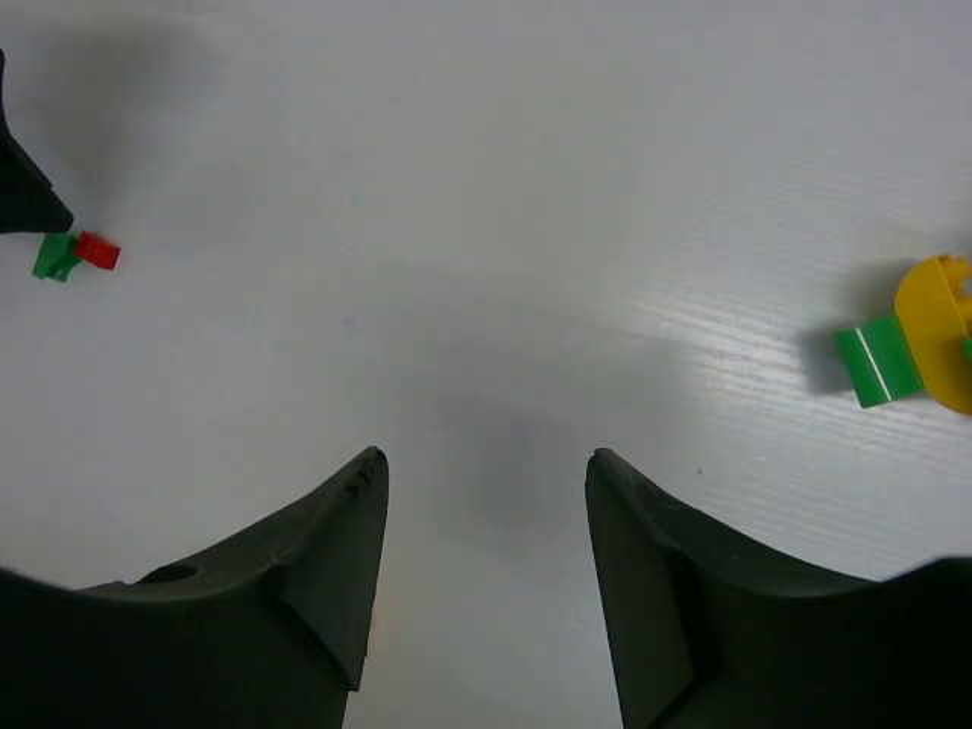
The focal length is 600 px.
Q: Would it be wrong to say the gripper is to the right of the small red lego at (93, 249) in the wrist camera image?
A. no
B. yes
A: A. no
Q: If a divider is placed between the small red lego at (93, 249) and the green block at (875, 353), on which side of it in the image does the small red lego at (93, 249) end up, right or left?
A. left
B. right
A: A. left
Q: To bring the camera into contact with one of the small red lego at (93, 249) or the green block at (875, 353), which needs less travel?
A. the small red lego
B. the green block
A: B. the green block
